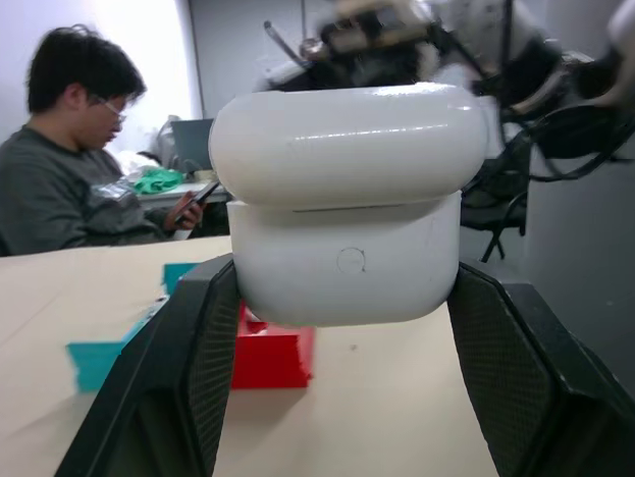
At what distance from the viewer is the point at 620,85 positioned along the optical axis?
0.31 metres

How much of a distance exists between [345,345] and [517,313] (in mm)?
251

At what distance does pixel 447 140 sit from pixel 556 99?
31.8 centimetres

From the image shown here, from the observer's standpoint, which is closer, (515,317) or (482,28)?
(515,317)

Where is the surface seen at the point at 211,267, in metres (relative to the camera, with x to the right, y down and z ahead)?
(-0.024, 0.007, 0.090)

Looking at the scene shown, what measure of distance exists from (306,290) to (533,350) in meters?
0.04

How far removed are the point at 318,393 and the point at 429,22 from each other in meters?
0.23

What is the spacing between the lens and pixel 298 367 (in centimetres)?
24.3

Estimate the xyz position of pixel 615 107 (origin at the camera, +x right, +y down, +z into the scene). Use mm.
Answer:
(236, -104, 317)

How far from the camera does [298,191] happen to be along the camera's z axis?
76 mm

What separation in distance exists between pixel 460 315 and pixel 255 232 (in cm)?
5.0

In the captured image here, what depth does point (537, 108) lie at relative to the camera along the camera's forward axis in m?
0.33

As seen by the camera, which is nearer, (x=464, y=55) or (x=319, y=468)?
(x=319, y=468)

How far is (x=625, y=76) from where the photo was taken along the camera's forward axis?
12.00 inches

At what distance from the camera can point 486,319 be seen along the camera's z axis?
0.254ft

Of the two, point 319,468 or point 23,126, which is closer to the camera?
point 319,468

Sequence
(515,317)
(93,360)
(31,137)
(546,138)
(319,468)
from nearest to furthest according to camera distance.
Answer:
(515,317) < (319,468) < (93,360) < (546,138) < (31,137)

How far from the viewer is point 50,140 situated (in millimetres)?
880

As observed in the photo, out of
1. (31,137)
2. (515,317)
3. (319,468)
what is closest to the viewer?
(515,317)

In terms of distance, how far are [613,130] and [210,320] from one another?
0.38m

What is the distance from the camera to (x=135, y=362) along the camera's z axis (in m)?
0.06

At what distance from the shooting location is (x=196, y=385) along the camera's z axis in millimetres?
63

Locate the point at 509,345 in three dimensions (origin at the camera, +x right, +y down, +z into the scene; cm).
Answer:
(3.3, 1.8, 6.8)
